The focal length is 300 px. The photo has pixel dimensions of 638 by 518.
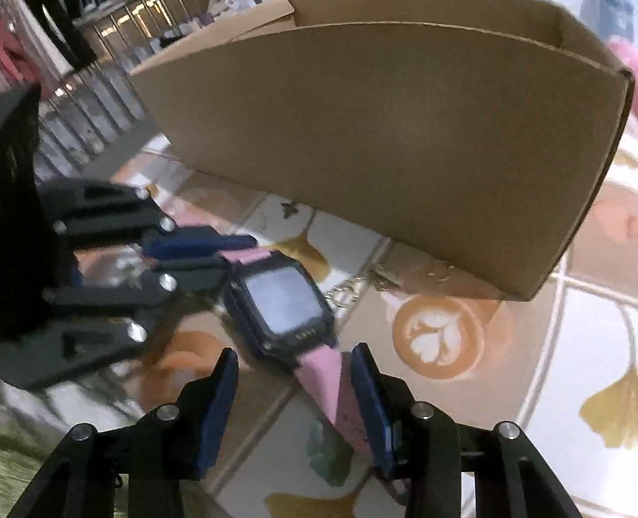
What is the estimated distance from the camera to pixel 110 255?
9.08 inches

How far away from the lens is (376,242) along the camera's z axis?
170 millimetres

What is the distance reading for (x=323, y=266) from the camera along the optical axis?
6.65 inches

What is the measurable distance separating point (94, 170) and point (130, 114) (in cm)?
59.8

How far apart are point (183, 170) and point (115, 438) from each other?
0.269 m

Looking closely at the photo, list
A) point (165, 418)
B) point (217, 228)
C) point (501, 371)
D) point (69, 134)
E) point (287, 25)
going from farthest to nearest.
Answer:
point (69, 134), point (287, 25), point (217, 228), point (501, 371), point (165, 418)

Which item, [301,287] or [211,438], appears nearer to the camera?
[211,438]

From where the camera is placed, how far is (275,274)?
143 mm

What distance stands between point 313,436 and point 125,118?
8.786 ft

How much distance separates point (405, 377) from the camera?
0.403 ft

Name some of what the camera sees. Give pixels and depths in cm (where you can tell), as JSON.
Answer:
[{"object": "leaf-patterned cloth", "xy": [612, 399]}, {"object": "square black-cased watch", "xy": [283, 307], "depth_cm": 13.3}]

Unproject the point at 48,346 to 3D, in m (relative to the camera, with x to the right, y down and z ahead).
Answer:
(-0.120, 0.037, 0.091)

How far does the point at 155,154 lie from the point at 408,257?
1.063ft

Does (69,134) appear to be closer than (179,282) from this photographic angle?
No

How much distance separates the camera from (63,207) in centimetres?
12.8

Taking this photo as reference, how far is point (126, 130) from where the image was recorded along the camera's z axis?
1.972m

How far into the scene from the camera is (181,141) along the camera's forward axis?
0.767 feet

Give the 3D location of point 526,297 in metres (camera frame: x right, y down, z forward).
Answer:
(0.104, 0.017, 0.125)
